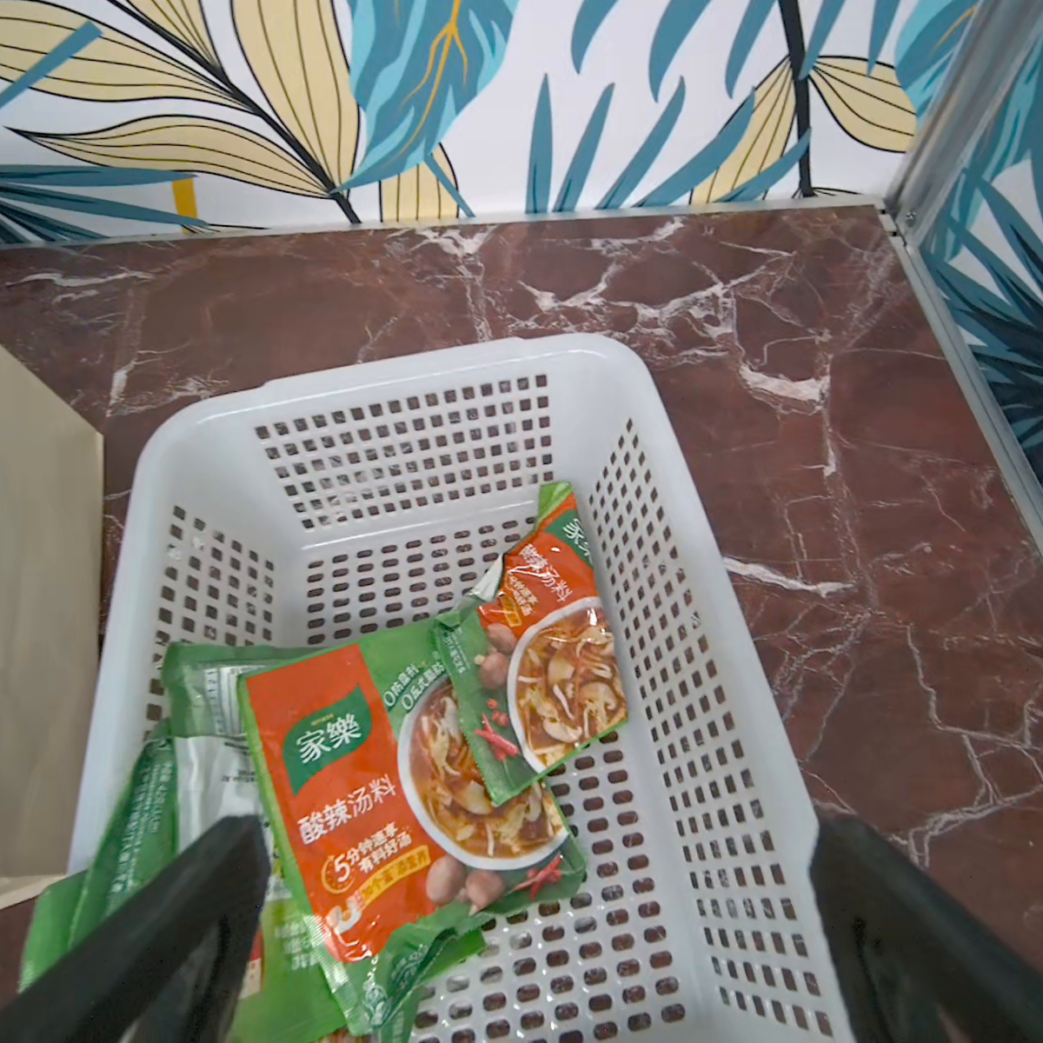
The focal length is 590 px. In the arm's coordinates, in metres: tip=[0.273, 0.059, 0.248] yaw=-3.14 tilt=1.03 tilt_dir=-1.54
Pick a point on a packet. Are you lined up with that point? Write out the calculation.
Packet: at (528, 646)
Where the gripper would land if lowered straight down: (552, 888)
Error right in the image ≈ -0.014 m
Error up in the image ≈ 0.108 m
Image right, in the arm's axes = (cos(yaw), sin(yaw)) = (cos(-3.14), sin(-3.14)) = (-1.000, -0.002)
Image up, in the arm's axes = (-sin(yaw), cos(yaw)) = (0.002, -1.000)
Move = error right × image right + error up × image up = -0.014 × (-1.000, -0.002) + 0.108 × (0.002, -1.000) = (0.014, -0.108) m
Target = tip + move = (0.273, 0.059) + (0.014, -0.108) = (0.287, -0.049) m
Length of the move = √(0.014² + (-0.108)²) = 0.109 m
Lined up (within 0.02 m)? 0.109 ≥ 0.02, so no
